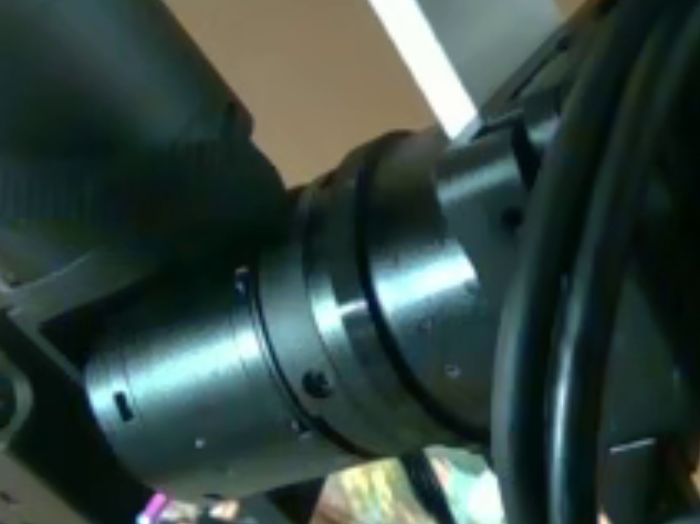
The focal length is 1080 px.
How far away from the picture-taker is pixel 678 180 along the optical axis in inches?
5.76

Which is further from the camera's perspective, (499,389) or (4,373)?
(4,373)

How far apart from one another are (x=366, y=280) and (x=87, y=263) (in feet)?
0.160

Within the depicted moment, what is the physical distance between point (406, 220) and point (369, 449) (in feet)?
0.145

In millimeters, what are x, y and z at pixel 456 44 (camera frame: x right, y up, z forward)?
(16, 31, 159)

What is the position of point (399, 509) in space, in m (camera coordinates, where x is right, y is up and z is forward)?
(0.120, -0.571, 2.457)

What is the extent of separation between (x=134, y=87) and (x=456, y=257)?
0.061 m

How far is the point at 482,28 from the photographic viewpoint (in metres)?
0.163

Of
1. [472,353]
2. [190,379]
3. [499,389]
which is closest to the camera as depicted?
[499,389]

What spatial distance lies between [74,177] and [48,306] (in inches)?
1.05

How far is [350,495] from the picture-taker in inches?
96.95

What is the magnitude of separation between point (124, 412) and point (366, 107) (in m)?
0.718

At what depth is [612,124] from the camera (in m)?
0.125

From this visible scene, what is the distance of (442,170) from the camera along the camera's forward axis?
0.477ft

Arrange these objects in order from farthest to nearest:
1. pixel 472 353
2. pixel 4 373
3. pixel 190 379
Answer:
pixel 4 373, pixel 190 379, pixel 472 353

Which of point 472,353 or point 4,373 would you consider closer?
point 472,353

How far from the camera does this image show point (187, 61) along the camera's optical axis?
0.194 m

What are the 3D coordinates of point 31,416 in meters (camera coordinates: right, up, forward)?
(-0.065, -0.032, 0.230)

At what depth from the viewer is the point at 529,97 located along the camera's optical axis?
14.7 cm

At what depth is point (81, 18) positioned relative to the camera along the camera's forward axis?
18.1cm

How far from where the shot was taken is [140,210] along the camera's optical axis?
0.623 ft
